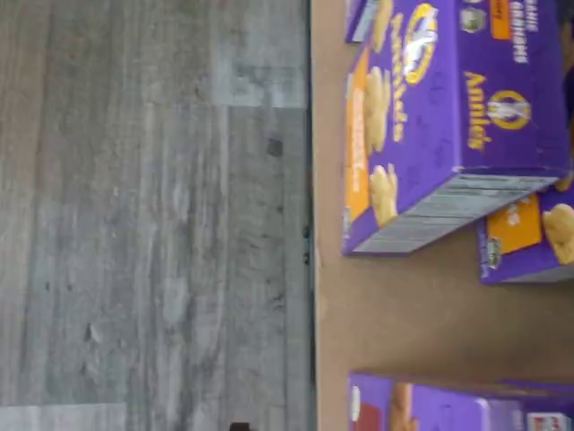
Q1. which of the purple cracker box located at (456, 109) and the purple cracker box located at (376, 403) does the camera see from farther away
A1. the purple cracker box located at (376, 403)

